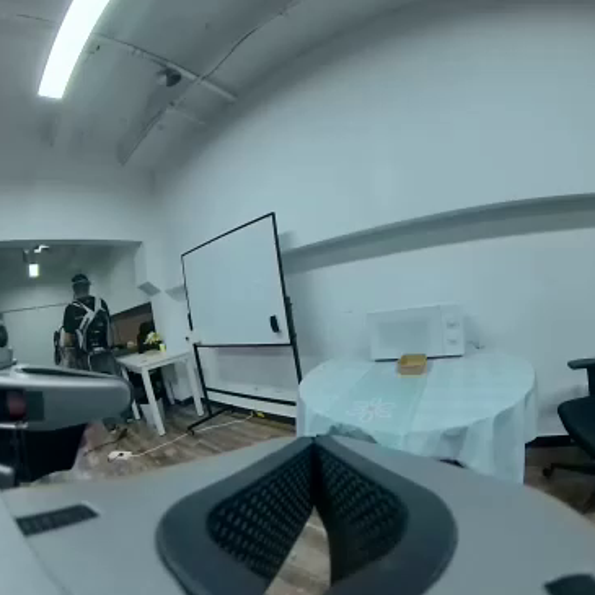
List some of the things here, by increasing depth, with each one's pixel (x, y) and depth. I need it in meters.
- white desk: [478, 411]; 0.606 m
- brown box: [411, 364]; 1.079 m
- white microwave: [437, 330]; 1.089 m
- whiteboard: [233, 284]; 1.817 m
- white desk: [144, 362]; 2.127 m

